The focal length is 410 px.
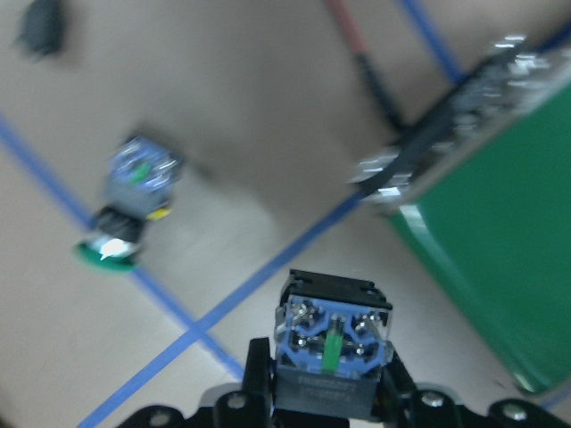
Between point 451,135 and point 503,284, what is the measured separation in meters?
0.085

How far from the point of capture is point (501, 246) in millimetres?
217

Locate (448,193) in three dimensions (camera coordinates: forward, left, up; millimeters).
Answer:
(209, -81, 11)

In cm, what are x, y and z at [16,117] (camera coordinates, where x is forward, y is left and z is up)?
(25.5, 16.8, 6.1)

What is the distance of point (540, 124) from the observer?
0.671 feet

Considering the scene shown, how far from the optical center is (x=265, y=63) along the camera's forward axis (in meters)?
0.258

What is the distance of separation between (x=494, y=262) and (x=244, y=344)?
0.175m

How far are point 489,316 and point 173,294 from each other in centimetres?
19.9

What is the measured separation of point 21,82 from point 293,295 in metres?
0.228

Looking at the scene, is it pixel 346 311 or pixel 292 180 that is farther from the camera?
pixel 292 180

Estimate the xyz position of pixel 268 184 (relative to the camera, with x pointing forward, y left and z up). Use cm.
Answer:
(27.5, 1.3, 2.1)

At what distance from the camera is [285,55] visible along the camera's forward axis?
0.846ft

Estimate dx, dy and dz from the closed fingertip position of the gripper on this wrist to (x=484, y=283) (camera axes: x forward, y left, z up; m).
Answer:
(0.061, -0.093, 0.021)

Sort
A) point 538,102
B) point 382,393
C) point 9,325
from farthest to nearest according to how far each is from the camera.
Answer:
point 9,325 > point 538,102 > point 382,393

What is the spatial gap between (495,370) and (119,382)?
0.282 meters

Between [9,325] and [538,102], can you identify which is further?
[9,325]

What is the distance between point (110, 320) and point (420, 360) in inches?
8.96

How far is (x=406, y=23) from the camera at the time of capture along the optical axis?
0.258 meters

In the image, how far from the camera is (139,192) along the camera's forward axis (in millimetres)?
242

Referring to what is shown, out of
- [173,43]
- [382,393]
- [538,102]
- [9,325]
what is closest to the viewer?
[382,393]

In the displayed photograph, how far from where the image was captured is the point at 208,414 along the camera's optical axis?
10.6 centimetres

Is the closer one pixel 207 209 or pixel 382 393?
pixel 382 393

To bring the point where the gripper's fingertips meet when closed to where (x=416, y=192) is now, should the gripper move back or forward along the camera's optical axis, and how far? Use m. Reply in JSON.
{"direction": "forward", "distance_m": 0.048}

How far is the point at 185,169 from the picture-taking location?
0.270 m

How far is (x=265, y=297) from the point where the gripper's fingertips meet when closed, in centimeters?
13.4

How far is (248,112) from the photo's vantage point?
26.4cm

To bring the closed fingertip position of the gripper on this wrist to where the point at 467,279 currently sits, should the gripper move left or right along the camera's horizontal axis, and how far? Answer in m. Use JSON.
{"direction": "right", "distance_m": 0.083}
